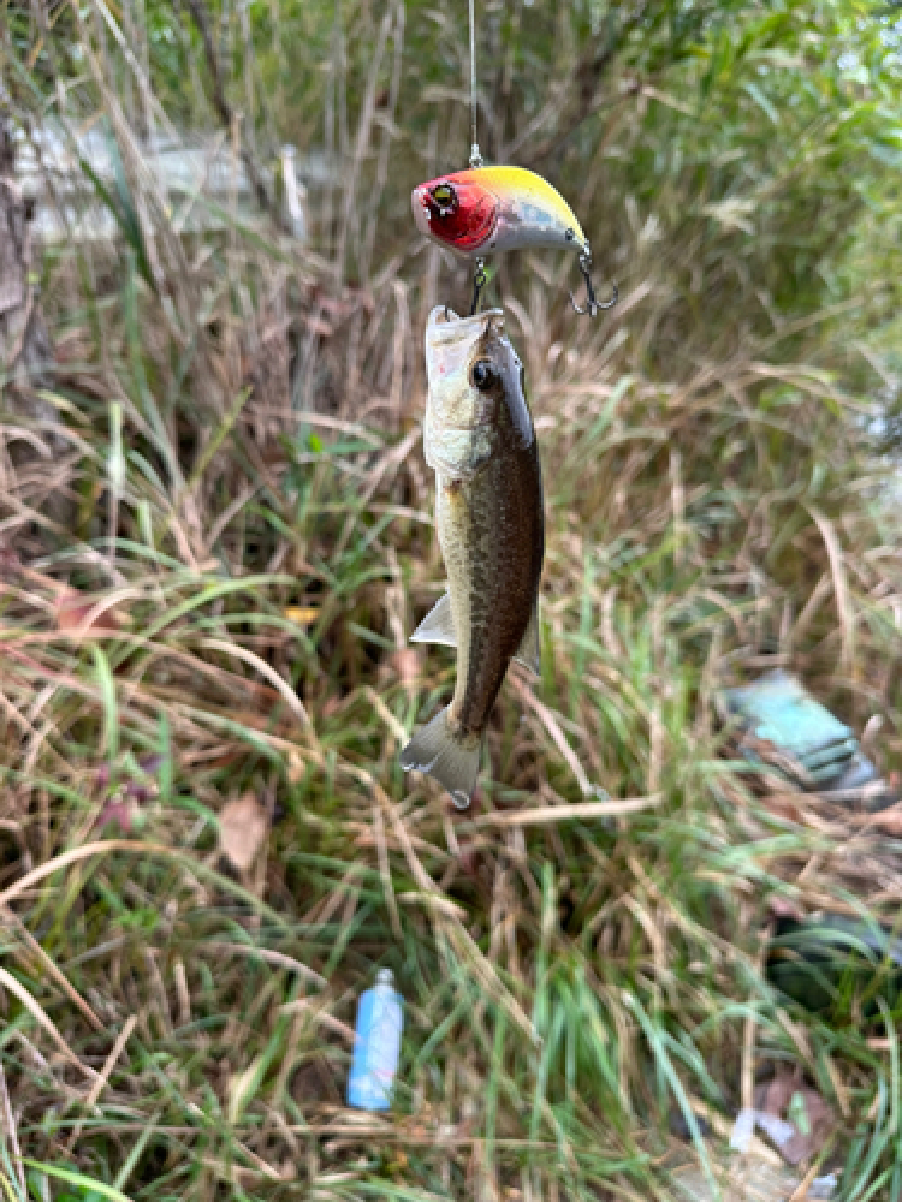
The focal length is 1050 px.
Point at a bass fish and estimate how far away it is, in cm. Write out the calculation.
Position in the image: (479, 532)
Endpoints: (465, 806), (489, 311)
Apparent size = sqrt((489 - 465)^2 + (806 - 311)^2) = 496 px
Physical size ≈ 15.3 cm
Depth = focal length * physical size / apparent size = 1050 * 15.3 / 496 = 32.4 cm
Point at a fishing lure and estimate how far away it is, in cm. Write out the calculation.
Position in the image: (501, 219)
Endpoints: (414, 188), (616, 292)
Apparent size = sqrt((616 - 414)^2 + (292 - 188)^2) = 227 px
Physical size ≈ 6.2 cm
Depth = focal length * physical size / apparent size = 1050 * 6.2 / 227 = 28.7 cm
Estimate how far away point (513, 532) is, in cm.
32.1
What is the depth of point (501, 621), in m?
0.34
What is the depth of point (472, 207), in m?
0.28
